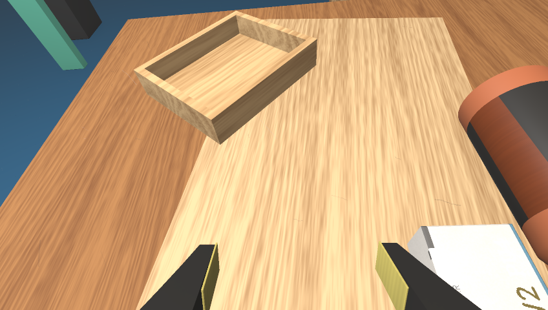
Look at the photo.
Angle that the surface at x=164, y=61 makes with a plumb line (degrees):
1
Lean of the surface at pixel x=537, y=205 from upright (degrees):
13
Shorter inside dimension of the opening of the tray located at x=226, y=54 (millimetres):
94
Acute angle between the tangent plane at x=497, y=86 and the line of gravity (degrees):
48
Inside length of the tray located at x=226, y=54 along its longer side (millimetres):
116
